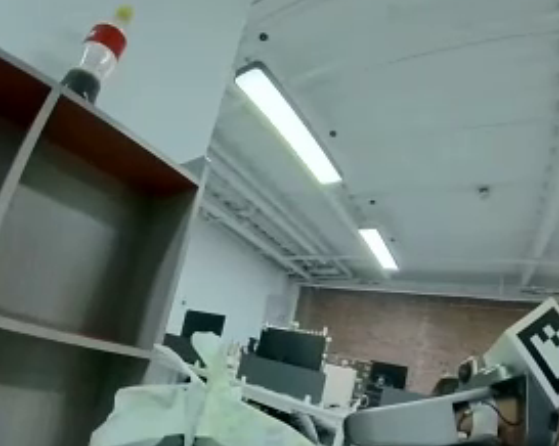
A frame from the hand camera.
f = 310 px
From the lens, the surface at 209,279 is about 4071 mm away.
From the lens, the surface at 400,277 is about 4985 mm away.
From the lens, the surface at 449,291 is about 4624 mm away.
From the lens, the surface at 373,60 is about 2034 mm away.
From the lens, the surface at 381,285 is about 5068 mm away.
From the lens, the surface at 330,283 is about 5369 mm away.
